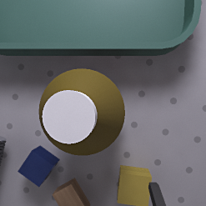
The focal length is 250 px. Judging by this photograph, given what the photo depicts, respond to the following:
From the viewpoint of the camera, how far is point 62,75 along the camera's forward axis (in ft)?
0.595

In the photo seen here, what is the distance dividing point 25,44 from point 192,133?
210mm

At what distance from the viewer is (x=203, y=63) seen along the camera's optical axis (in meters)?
0.285

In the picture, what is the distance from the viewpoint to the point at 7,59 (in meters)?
0.299

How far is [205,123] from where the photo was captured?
0.938 ft

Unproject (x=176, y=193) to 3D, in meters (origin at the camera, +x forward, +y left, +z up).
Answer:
(0.289, -0.087, -0.108)

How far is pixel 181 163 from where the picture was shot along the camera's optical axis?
28.8 centimetres

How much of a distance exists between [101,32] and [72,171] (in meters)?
0.169

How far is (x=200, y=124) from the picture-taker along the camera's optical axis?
28.6 cm

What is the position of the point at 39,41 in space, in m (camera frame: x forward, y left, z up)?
(0.293, 0.075, 0.073)

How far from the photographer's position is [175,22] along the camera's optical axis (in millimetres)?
284

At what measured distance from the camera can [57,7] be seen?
0.956ft

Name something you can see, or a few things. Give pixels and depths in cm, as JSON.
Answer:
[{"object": "cube", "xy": [133, 186], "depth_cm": 25.8}, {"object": "bottle", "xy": [79, 112], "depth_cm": 13.6}, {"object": "block", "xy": [72, 200], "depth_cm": 27.2}]
